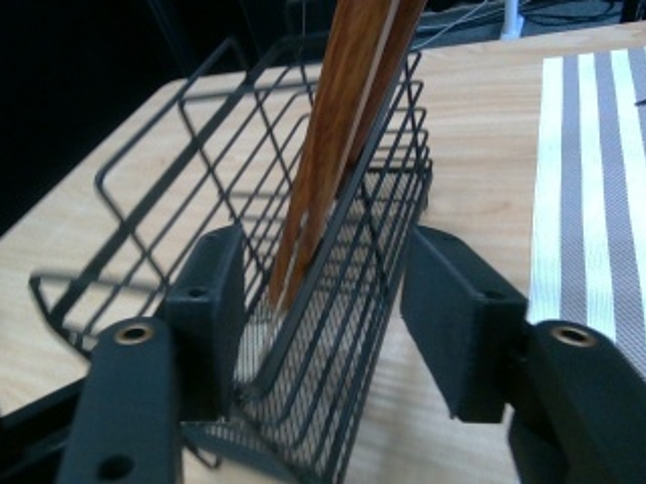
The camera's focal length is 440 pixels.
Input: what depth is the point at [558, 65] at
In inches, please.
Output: roughly 15.6 inches
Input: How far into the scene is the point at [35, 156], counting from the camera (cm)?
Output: roughly 94.4 centimetres
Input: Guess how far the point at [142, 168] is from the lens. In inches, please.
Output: roughly 18.5 inches
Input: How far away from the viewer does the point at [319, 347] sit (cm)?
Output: roughly 25.1 centimetres
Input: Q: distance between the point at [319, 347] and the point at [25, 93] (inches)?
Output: roughly 39.9 inches
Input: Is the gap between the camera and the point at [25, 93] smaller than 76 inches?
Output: yes
